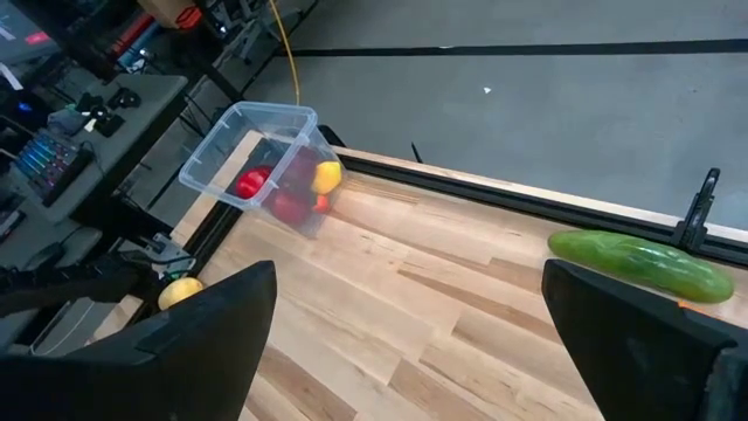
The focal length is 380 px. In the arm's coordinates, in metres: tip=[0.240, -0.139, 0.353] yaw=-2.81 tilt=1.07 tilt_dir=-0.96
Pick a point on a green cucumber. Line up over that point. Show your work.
Green cucumber: pixel (648, 263)
Spot straight below the gripper: below the picture
Offset right in the picture ≈ 0.121 m
Offset up in the picture ≈ 0.133 m
Picture right, in the arm's axes = (cos(yaw), sin(yaw)) = (cos(-2.81), sin(-2.81)) = (-0.946, -0.326)
Picture up, in the arm's axes = (-sin(yaw), cos(yaw)) = (0.326, -0.946)
Move = offset right × picture right + offset up × picture up = 0.121 × (-0.946, -0.326) + 0.133 × (0.326, -0.946) = (-0.071, -0.165) m
Target = tip + move = (0.240, -0.139) + (-0.071, -0.165) = (0.169, -0.304) m
Distance to move = √((-0.071)² + (-0.165)²) = 0.180 m
Lined up to begin with (within 0.02 m)? 0.180 ≥ 0.02, so no
